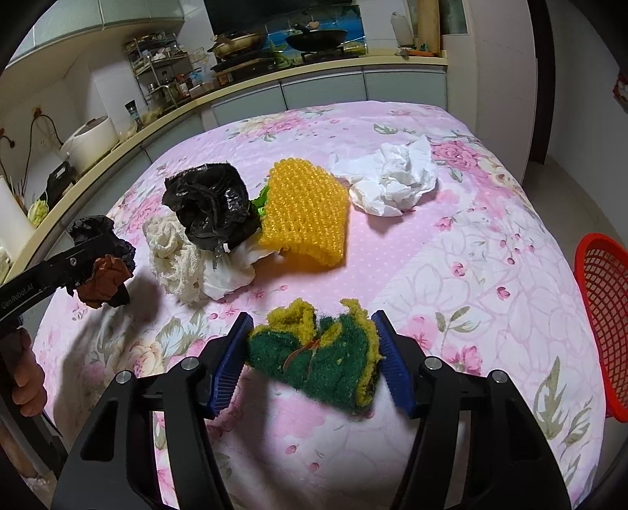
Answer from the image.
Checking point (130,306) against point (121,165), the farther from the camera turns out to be point (121,165).
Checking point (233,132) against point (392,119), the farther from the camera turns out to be point (233,132).
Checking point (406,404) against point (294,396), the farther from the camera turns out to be point (294,396).
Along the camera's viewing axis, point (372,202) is 16.1 centimeters out.
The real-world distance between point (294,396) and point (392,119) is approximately 37.5 centimeters.
